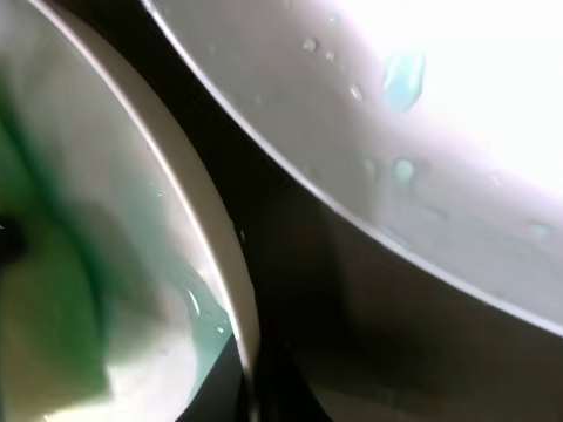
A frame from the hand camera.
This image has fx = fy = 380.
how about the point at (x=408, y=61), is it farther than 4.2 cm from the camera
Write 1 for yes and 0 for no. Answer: 1
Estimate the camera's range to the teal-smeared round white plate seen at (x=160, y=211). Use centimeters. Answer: 9.8 cm
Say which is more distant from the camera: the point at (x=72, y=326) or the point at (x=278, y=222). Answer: the point at (x=72, y=326)
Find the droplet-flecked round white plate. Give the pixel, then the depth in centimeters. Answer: (x=447, y=106), 6.6 cm
